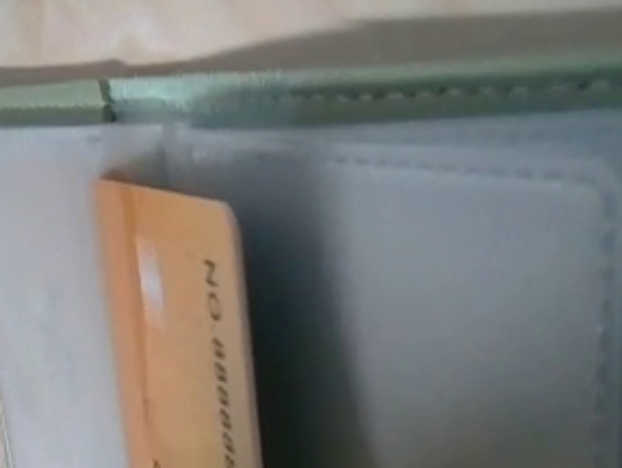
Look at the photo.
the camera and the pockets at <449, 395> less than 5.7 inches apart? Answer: Yes
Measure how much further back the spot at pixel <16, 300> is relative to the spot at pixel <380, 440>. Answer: About 2.8 inches.
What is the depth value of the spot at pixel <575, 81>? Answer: The depth is 2.7 inches.
